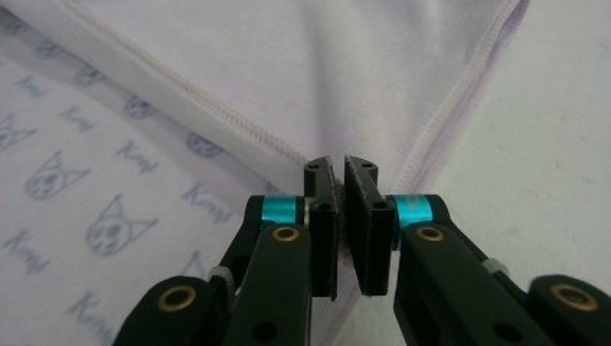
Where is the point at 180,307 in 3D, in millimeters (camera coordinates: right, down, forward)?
(-21, 23, 53)

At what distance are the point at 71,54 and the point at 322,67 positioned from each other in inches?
6.58

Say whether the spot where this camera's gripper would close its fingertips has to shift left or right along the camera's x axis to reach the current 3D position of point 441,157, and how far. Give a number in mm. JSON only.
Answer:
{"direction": "right", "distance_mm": 51}

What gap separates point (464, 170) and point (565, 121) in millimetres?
61

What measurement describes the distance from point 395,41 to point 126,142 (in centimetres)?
16.3

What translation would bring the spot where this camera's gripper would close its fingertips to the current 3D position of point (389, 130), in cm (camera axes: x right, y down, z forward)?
(3.1, -2.6, 3.4)

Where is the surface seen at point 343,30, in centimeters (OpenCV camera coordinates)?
(2.3, -8.6, 19.0)

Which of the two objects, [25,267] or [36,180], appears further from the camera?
[36,180]

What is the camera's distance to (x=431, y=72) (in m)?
0.171

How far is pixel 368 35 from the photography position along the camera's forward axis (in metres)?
0.188

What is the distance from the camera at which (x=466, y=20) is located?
0.184m

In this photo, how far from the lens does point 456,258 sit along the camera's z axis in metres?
0.062

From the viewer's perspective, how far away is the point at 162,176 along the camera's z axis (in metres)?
0.153

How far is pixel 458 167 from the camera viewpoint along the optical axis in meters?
0.142

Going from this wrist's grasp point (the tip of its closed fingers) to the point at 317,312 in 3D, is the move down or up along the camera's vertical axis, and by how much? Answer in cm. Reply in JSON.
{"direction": "down", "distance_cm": 3.5}

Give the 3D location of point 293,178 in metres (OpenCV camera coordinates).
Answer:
(-0.005, 0.002, 0.129)

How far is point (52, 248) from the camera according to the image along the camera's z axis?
0.137 m

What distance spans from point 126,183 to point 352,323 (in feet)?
0.403

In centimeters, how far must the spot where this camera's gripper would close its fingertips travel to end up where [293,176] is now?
2.2

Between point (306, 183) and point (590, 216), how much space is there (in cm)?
11.8

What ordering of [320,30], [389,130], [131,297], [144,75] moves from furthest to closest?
1. [320,30]
2. [144,75]
3. [389,130]
4. [131,297]

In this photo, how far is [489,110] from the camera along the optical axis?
15.9 cm

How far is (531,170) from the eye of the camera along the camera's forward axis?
0.454 ft

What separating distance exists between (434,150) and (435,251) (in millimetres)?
83

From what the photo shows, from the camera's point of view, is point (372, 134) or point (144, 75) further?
point (144, 75)

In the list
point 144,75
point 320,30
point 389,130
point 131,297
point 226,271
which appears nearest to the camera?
point 226,271

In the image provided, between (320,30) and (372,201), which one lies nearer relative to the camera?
(372,201)
